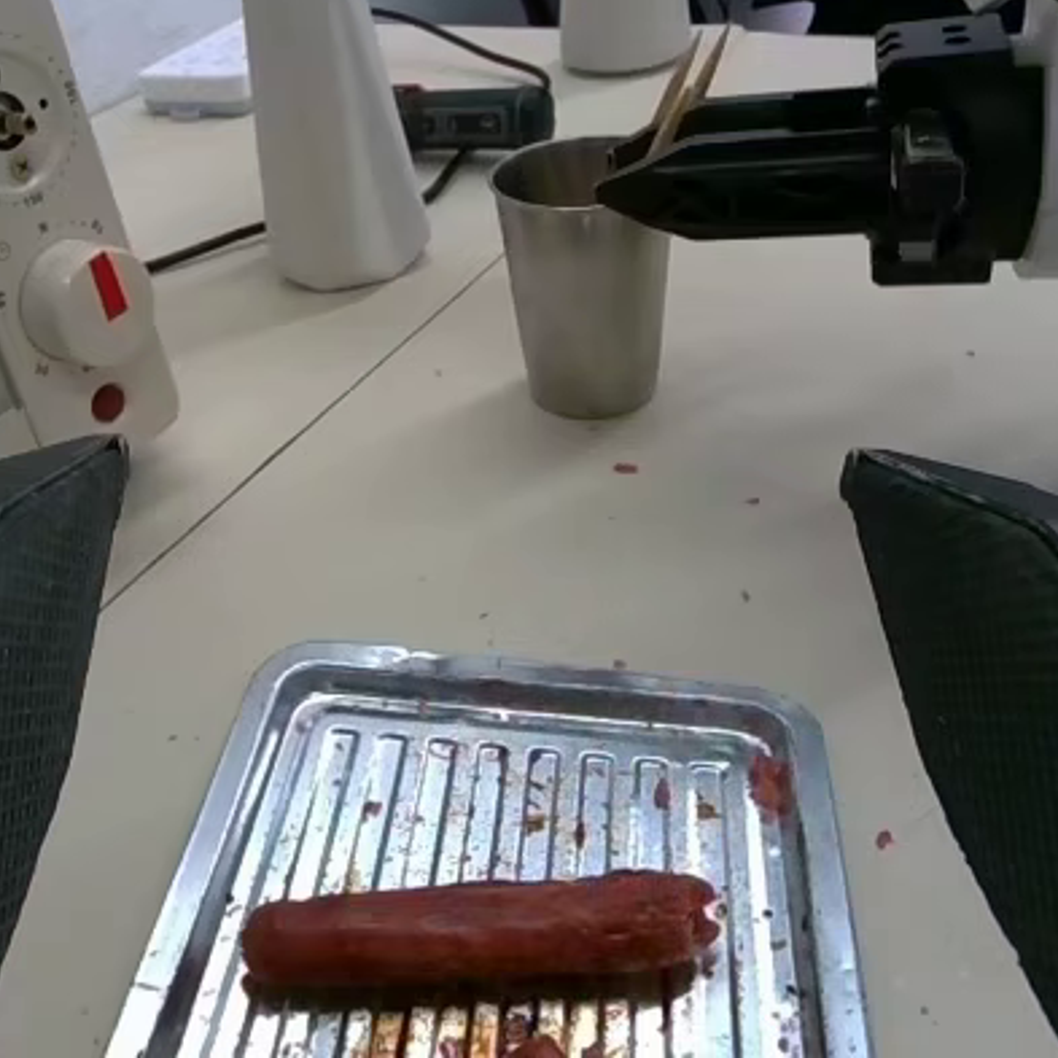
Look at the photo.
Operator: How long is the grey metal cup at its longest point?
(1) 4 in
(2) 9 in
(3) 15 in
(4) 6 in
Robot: (1)
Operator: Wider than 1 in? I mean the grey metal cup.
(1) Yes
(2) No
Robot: (1)
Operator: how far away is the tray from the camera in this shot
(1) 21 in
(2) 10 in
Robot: (2)
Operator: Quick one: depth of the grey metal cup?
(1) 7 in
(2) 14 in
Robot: (2)
